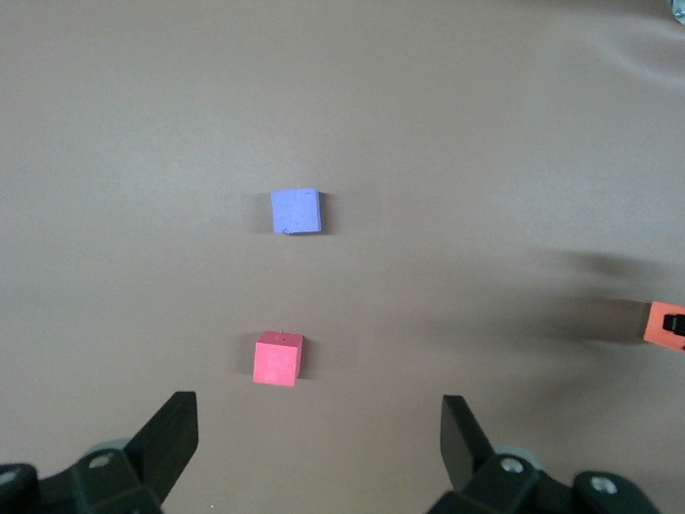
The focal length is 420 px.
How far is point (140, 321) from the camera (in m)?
0.641
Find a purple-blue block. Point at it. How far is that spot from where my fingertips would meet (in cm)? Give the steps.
Where the fingertips would meet: at (319, 418), depth ≈ 16.4 cm
Purple-blue block: at (295, 206), depth ≈ 56.7 cm
Forward = object depth - fingertip depth = 56.7 - 16.4 = 40.3 cm
Right of the fingertips ≈ -5.8 cm
Down from the fingertips ≈ -13.8 cm
Total distance = sqrt(forward^2 + right^2 + down^2) = sqrt(40.3^2 + (-5.8)^2 + (-13.8)^2) = 43.0 cm
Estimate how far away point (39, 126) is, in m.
0.615
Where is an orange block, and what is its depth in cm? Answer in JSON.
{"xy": [657, 334], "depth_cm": 58.1}
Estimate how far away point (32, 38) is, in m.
0.603
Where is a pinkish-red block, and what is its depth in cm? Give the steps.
Location: (279, 348)
Edge pixels: (274, 384), (280, 332)
Apparent size = sqrt((280 - 274)^2 + (384 - 332)^2) = 52 px
True size ≈ 7.6 cm
Distance = focal length * true size / apparent size = 420 * 7.6 / 52 = 61.4 cm
